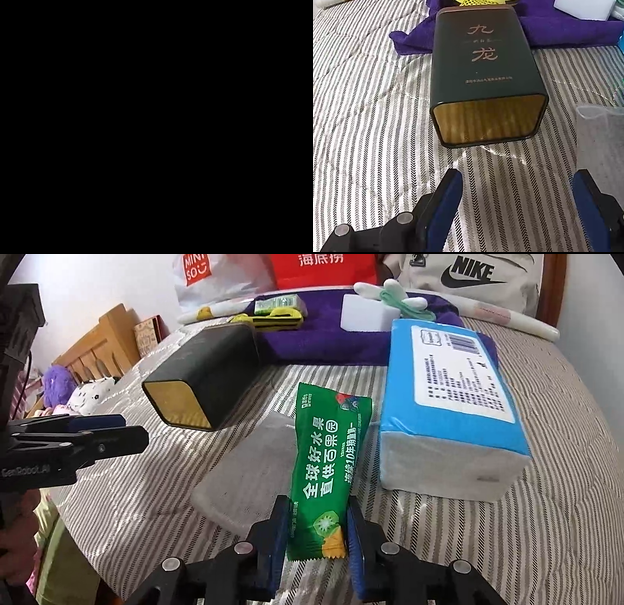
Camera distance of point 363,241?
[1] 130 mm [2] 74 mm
2
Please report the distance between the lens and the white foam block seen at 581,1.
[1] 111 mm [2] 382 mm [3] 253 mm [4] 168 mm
3
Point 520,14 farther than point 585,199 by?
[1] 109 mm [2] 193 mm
2
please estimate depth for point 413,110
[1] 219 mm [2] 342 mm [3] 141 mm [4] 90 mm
1
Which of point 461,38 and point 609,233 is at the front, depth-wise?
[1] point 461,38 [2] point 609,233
2
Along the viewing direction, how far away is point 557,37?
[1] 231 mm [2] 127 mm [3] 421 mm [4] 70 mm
1
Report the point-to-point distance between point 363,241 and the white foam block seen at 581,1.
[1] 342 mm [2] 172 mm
1
